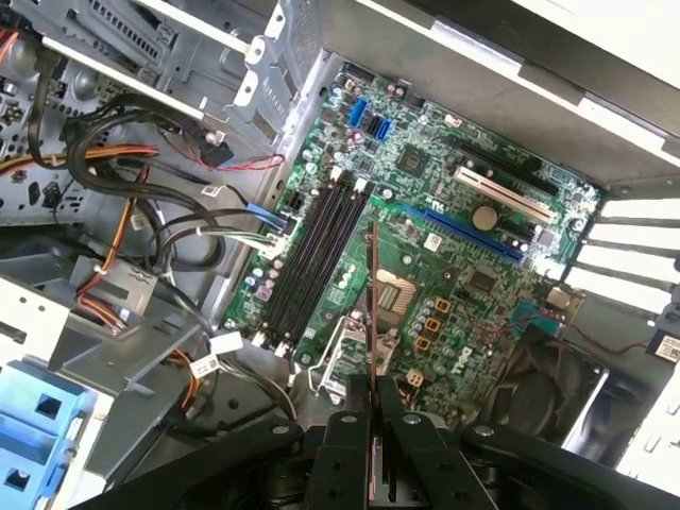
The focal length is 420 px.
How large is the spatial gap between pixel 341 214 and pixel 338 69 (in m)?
0.12

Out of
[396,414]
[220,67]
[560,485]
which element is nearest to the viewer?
[560,485]

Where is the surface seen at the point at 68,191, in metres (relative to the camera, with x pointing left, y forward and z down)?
(0.216, 0.330, -0.054)

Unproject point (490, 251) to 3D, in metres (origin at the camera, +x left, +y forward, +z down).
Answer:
(-0.126, 0.354, -0.007)

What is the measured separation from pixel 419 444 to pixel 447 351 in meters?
0.27

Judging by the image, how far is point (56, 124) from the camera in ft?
0.92

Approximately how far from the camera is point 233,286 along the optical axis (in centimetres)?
36.1

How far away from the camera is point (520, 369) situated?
296 millimetres

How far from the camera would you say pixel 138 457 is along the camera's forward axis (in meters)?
0.28

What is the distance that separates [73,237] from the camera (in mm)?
313

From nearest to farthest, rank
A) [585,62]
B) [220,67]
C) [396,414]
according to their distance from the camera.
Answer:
[396,414]
[585,62]
[220,67]

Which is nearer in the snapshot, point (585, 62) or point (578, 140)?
point (585, 62)

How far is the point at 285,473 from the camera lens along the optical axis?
101 millimetres

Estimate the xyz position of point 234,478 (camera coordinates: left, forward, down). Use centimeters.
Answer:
(2.3, 9.1, 4.8)

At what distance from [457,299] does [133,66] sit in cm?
31.6

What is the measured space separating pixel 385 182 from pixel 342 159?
39 millimetres

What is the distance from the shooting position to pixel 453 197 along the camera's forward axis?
347 mm

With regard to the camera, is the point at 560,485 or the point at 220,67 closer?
the point at 560,485

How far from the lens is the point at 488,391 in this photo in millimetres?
370

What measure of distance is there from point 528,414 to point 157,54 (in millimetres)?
371

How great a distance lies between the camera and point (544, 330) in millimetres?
289

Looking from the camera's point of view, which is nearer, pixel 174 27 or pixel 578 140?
pixel 578 140

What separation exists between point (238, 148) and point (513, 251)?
241 millimetres
